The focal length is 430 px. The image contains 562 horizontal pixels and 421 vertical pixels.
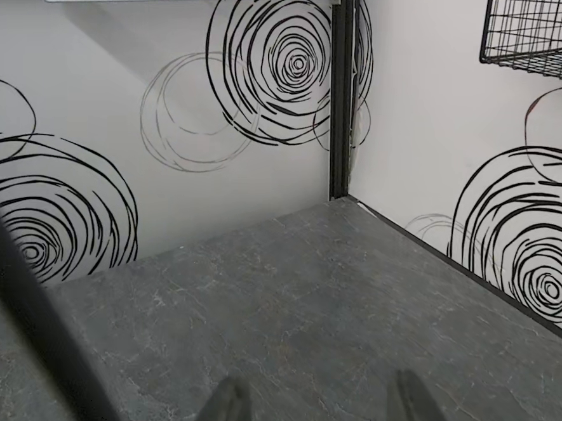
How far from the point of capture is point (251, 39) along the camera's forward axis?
2.302ft

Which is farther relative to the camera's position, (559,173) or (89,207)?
(89,207)

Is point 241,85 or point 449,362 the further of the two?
point 241,85

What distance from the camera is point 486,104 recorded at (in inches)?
22.59

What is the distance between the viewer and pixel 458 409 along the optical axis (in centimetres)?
43.3

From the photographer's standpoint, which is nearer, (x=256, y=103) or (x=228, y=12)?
(x=228, y=12)

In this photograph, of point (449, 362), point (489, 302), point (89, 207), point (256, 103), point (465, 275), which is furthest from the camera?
point (256, 103)

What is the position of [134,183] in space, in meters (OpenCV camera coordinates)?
(-0.230, -0.045, 0.700)

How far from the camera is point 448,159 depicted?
2.158ft

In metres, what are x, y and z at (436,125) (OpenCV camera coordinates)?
(0.254, -0.132, 0.665)

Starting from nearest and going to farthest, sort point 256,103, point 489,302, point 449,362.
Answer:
point 449,362
point 489,302
point 256,103

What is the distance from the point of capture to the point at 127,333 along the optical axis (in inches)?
21.35

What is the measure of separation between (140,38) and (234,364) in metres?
0.44

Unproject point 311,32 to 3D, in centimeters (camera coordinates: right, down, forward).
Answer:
(5.6, -30.9, 74.7)

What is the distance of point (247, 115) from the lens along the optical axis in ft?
2.46

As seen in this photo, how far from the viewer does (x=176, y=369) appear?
1.623 ft

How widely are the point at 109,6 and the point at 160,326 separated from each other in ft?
1.35

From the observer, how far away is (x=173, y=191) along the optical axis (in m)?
0.73

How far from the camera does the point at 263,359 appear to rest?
50.0cm

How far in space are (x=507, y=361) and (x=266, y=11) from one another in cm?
59.0

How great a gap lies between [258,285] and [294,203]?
281 millimetres

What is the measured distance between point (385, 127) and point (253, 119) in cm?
24.5

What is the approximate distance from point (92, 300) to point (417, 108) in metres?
0.55
